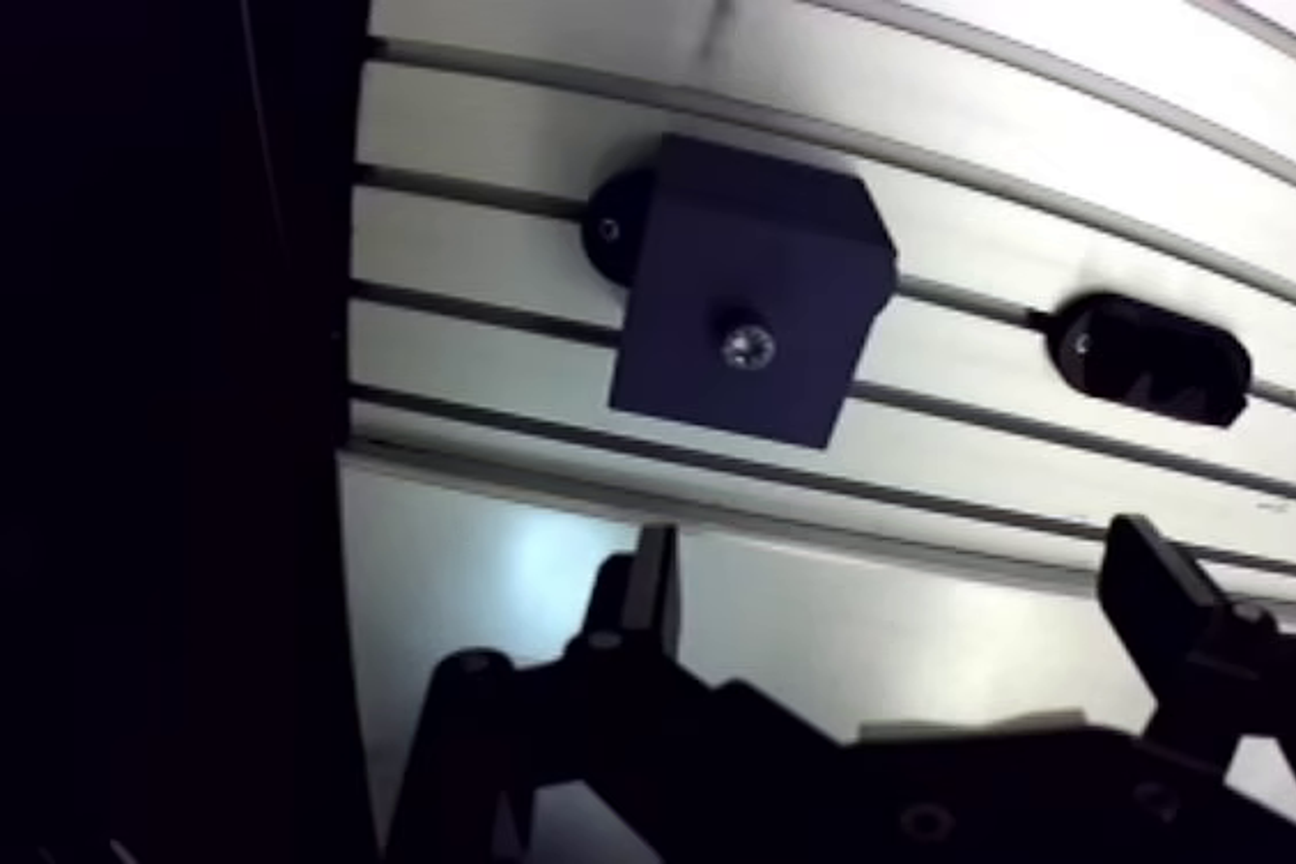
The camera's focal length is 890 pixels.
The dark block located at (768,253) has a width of 7.3 centimetres.
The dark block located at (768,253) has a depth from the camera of 25.6 centimetres.
